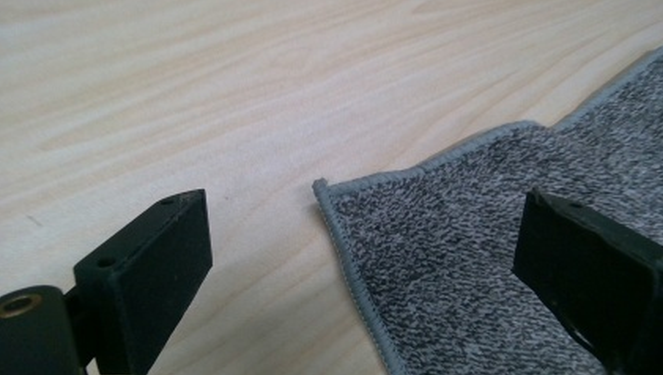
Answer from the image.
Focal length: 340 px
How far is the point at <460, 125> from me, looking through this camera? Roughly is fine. Looks like 0.16 meters.
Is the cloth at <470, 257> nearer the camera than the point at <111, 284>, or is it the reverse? Going with the point at <111, 284>.
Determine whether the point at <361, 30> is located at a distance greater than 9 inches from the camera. No.
